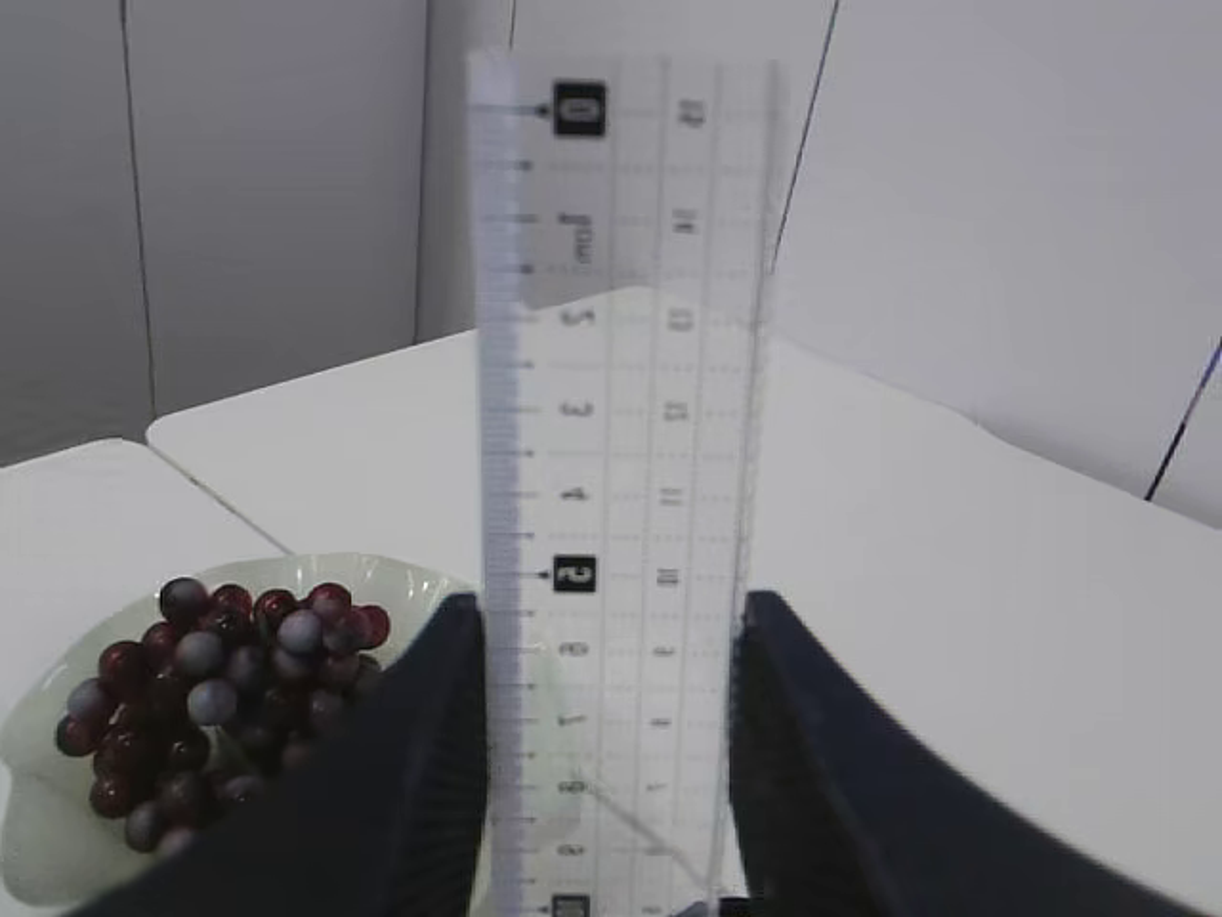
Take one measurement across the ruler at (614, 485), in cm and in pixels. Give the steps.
Physical size ≈ 3.0 cm
Edges: (484, 485), (751, 485)
Apparent size = 751 - 484 = 267 px
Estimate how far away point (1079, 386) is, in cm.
83.8
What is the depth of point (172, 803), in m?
0.357
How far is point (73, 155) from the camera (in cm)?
90.5
